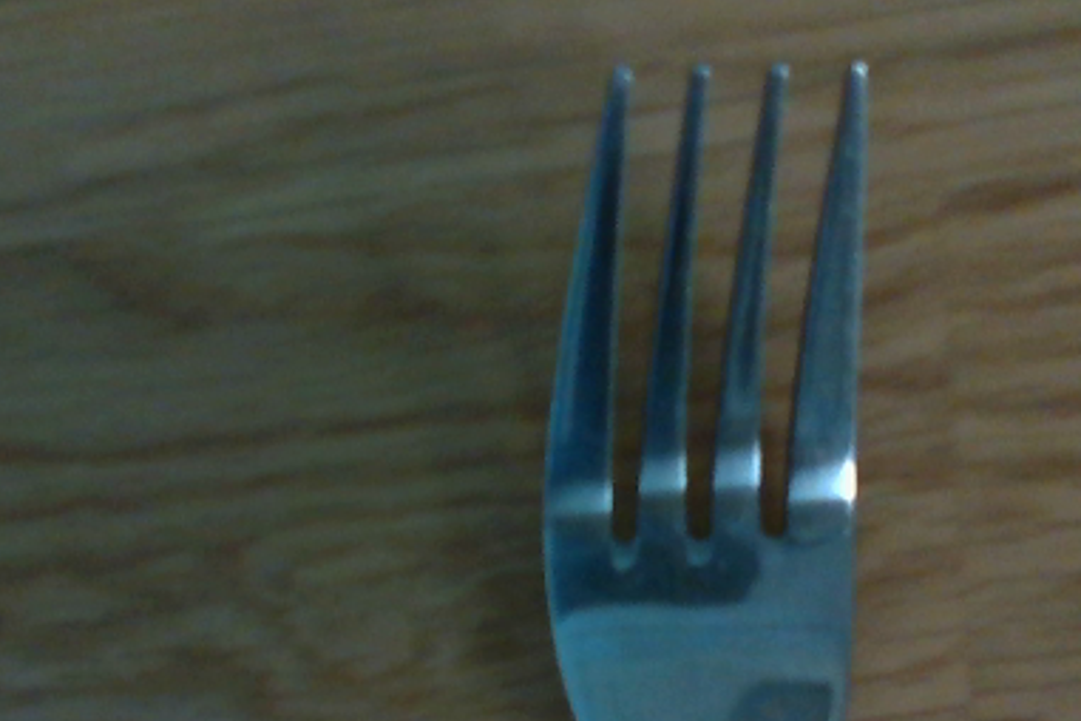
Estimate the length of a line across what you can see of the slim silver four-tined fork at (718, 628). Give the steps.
Real span ~ 2.6 cm
Endpoints: (553, 624), (853, 632)
Span in the image = sqrt((853 - 553)**2 + (632 - 624)**2) = 300 px
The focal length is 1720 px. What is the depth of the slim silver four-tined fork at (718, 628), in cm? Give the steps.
Distance from the camera = focal length * real span / span in the image = 1720 * 2.6 / 300 = 14.9 cm
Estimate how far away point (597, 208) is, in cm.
15.6
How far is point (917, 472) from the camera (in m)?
0.159
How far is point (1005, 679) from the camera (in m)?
0.157
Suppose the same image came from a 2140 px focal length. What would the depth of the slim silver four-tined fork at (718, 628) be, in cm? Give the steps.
Distance from the camera = focal length * real span / span in the image = 2140 * 2.6 / 300 = 18.5 cm
